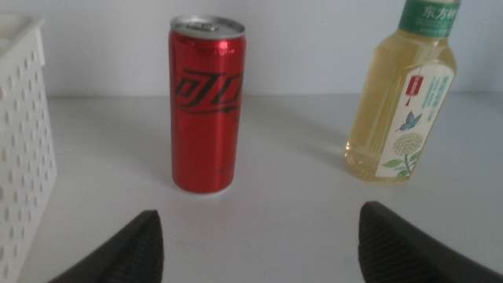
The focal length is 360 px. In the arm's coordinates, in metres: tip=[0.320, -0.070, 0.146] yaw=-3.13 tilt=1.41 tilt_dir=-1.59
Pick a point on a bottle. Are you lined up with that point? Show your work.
Bottle: at (411, 74)
Spot straight below the gripper: below the picture
Gap right in the picture ≈ 0.133 m
Gap up in the picture ≈ 0.198 m
Picture right, in the arm's axes = (cos(yaw), sin(yaw)) = (cos(-3.13), sin(-3.13)) = (-1.000, -0.012)
Picture up, in the arm's axes = (-sin(yaw), cos(yaw)) = (0.012, -1.000)
Move = gap right * picture right + gap up * picture up = 0.133 * (-1.000, -0.012) + 0.198 * (0.012, -1.000) = (-0.131, -0.200) m
New position = tip + move = (0.320, -0.070) + (-0.131, -0.200) = (0.189, -0.270) m
Length of the move = sqrt((-0.131)^2 + (-0.200)^2) = 0.239 m
Lined up (within 0.02 m)? 0.239 >= 0.02, so no
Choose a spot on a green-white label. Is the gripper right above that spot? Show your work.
Green-white label: at (428, 16)
Spot straight below the gripper: below the picture
Gap right in the picture ≈ 0.132 m
Gap up in the picture ≈ 0.203 m
Picture right, in the arm's axes = (cos(yaw), sin(yaw)) = (cos(-3.13), sin(-3.13)) = (-1.000, -0.012)
Picture up, in the arm's axes = (-sin(yaw), cos(yaw)) = (0.012, -1.000)
Move = gap right * picture right + gap up * picture up = 0.132 * (-1.000, -0.012) + 0.203 * (0.012, -1.000) = (-0.130, -0.205) m
New position = tip + move = (0.320, -0.070) + (-0.130, -0.205) = (0.190, -0.275) m
Length of the move = sqrt((-0.130)^2 + (-0.205)^2) = 0.243 m
Lined up (within 0.02 m)? 0.243 >= 0.02, so no
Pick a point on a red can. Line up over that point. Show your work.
Red can: at (207, 36)
Spot straight below the gripper: below the picture
Gap right in the picture ≈ -0.036 m
Gap up in the picture ≈ 0.160 m
Picture right, in the arm's axes = (cos(yaw), sin(yaw)) = (cos(-3.13), sin(-3.13)) = (-1.000, -0.012)
Picture up, in the arm's axes = (-sin(yaw), cos(yaw)) = (0.012, -1.000)
Move = gap right * picture right + gap up * picture up = -0.036 * (-1.000, -0.012) + 0.160 * (0.012, -1.000) = (0.038, -0.160) m
New position = tip + move = (0.320, -0.070) + (0.038, -0.160) = (0.358, -0.230) m
Length of the move = sqrt(0.038^2 + (-0.160)^2) = 0.164 m
Lined up already (within 0.02 m)? 0.164 >= 0.02, so no
